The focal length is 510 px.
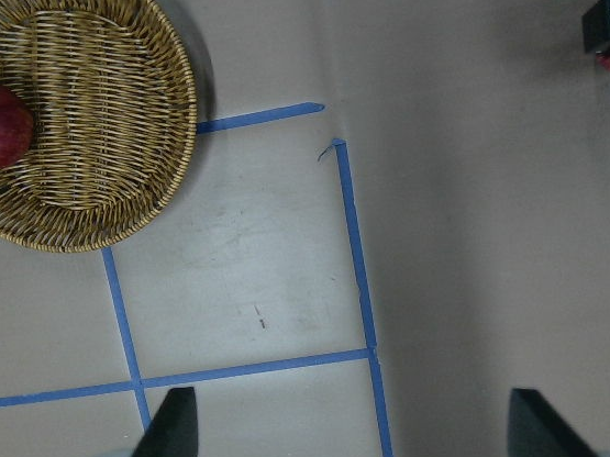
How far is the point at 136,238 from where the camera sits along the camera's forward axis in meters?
0.494

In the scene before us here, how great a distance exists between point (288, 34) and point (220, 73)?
0.069 metres

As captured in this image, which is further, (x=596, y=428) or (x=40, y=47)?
(x=596, y=428)

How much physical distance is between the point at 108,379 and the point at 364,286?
27.9cm

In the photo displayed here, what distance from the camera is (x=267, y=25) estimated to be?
449 mm

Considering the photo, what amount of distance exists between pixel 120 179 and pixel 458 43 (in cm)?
32.6

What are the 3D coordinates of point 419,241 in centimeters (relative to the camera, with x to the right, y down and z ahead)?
(10.6, 1.2, 47.8)

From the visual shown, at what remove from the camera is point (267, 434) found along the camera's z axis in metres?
0.526

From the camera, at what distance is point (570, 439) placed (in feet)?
0.364

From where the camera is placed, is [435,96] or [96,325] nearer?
[435,96]

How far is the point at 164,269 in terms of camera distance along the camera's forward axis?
0.499m

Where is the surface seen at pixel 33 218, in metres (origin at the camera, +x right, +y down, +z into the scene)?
(-0.252, -0.010, 0.476)

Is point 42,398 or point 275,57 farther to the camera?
point 42,398

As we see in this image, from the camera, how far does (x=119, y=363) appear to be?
1.707 ft

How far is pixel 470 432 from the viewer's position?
51.2cm

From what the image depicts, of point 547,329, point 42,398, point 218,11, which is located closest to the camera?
point 218,11

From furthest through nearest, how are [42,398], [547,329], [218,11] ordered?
1. [42,398]
2. [547,329]
3. [218,11]

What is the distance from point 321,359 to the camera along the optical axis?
50.7 centimetres

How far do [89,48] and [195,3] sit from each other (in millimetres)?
103

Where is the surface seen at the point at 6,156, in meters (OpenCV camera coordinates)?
(-0.255, -0.061, 0.438)

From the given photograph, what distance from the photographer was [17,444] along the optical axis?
0.547m

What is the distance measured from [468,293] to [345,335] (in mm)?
124

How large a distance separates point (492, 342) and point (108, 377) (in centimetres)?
38.7
